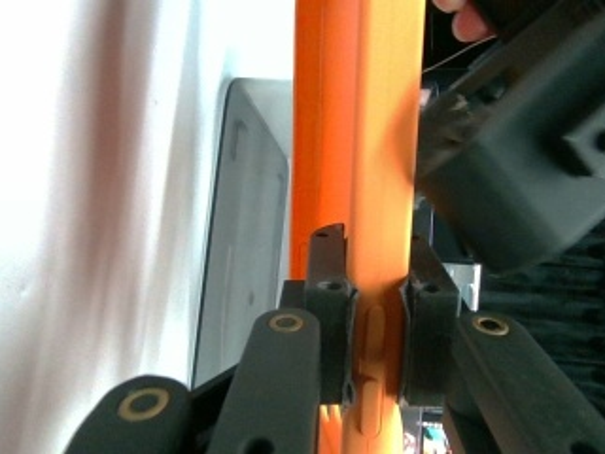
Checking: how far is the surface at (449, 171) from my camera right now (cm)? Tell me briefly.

Looks like 6.3 cm.

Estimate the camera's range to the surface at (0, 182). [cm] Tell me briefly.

8.2 cm, roughly.

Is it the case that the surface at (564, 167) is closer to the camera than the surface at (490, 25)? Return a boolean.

True

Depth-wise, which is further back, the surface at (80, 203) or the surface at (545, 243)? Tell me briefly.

Looks like the surface at (80, 203).

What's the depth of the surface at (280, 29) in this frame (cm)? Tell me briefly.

It's 29.5 cm away.

